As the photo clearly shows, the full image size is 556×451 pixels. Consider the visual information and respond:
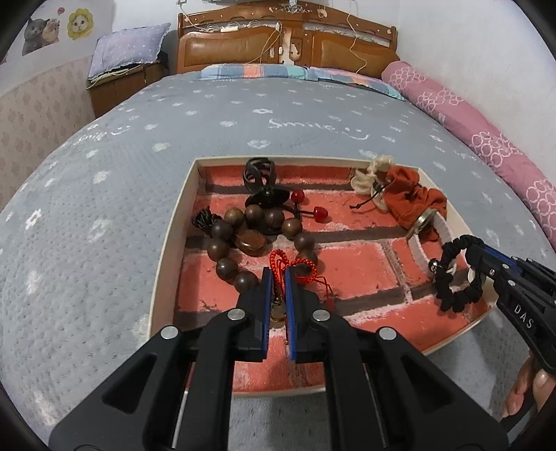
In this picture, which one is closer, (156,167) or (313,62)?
(156,167)

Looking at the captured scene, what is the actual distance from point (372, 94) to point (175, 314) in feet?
4.340

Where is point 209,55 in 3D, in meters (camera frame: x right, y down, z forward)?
(-0.503, -1.208, 1.162)

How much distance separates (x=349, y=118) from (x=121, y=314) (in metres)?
0.647

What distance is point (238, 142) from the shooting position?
358 mm

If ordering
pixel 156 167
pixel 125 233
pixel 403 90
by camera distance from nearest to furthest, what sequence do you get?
pixel 125 233 < pixel 156 167 < pixel 403 90

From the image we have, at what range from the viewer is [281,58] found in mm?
1245

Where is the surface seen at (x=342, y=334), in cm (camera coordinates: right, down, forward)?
(2.2, 3.9, 6.4)

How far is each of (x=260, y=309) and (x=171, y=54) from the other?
1.920 meters

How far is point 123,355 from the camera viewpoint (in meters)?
0.109

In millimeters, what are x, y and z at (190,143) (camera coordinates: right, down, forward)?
(-159, -142, 353)

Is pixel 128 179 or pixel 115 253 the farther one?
pixel 128 179

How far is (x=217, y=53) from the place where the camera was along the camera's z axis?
1.160m

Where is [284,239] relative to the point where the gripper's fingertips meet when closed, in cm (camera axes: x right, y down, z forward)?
(0.6, -1.7, 7.5)

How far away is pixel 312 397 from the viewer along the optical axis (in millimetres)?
108

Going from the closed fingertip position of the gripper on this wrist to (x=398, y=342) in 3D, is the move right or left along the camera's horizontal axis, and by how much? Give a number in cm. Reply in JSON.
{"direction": "right", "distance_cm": 4.1}

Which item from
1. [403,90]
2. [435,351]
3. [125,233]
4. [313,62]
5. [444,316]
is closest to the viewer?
[435,351]

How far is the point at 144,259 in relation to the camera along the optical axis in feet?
0.577

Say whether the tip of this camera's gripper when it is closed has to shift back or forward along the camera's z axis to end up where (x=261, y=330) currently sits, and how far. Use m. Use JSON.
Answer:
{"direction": "back", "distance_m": 0.059}

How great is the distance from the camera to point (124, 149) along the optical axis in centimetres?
33.9

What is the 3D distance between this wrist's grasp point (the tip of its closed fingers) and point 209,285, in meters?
0.068

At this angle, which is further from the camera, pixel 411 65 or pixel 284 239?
pixel 411 65

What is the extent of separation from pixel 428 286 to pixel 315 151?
274mm

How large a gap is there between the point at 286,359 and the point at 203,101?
0.712m

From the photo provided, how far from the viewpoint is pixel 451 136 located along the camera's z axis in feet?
2.220

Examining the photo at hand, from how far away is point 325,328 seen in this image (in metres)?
0.069
